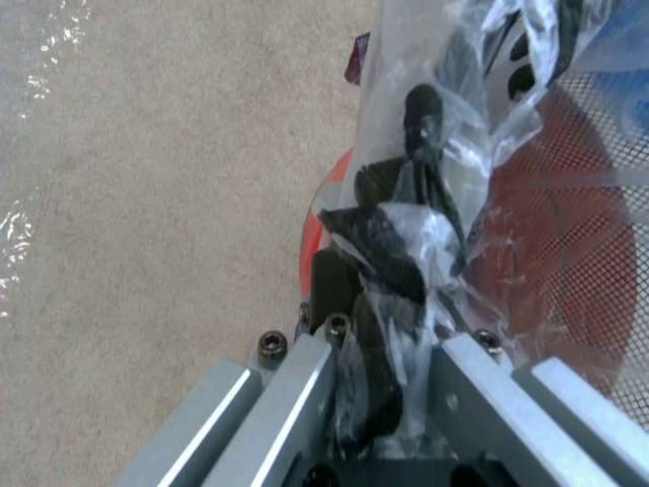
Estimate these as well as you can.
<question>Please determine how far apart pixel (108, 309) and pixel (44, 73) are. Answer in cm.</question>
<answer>about 22.6 cm</answer>
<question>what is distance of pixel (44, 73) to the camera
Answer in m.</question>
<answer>about 0.386 m</answer>
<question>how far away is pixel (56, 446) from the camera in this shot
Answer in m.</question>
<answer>about 0.328 m</answer>
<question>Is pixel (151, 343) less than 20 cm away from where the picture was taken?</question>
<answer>no</answer>
